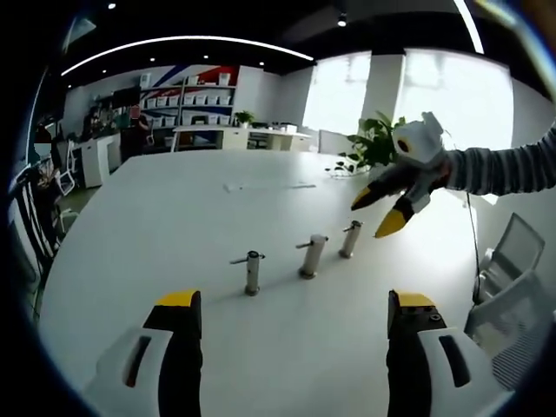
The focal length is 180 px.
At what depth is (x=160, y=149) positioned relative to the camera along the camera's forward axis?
11.006 feet

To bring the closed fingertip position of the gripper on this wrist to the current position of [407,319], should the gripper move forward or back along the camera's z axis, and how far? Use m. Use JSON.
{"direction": "back", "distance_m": 0.046}

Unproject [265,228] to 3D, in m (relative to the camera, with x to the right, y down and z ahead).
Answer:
(-0.047, 0.031, 0.340)

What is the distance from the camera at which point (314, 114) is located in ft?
12.790

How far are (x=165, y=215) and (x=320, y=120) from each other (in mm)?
4170

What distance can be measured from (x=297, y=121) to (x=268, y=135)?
1176mm

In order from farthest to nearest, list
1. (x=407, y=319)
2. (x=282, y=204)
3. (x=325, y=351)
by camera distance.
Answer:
(x=282, y=204)
(x=325, y=351)
(x=407, y=319)

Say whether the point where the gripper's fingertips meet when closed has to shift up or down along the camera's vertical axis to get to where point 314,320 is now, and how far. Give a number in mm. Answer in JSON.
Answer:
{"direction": "down", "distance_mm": 67}

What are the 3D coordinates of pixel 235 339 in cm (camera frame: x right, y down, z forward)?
(-5.6, 13.0, 15.0)

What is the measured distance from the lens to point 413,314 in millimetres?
72

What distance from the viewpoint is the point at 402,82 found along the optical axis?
189.8 cm

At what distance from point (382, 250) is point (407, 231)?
0.165 m

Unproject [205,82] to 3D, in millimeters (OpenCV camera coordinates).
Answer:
(-2318, -3527, 3685)

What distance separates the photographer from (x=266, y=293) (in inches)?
8.39

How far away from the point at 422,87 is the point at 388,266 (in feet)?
9.657

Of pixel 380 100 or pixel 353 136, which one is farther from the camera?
pixel 380 100

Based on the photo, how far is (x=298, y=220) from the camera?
0.392m

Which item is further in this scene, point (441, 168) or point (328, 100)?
point (328, 100)

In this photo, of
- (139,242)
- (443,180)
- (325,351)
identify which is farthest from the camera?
(139,242)

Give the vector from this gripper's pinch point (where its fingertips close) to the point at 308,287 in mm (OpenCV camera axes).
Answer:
(21, 42, 118)

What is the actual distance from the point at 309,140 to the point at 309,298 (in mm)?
3652

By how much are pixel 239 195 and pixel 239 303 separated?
309 millimetres

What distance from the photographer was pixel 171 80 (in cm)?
325.8

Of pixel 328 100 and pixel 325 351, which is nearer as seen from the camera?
pixel 325 351

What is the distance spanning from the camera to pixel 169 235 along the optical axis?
0.266 m

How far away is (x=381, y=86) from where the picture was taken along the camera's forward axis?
2098 millimetres

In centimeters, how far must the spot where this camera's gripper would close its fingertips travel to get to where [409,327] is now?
7.6
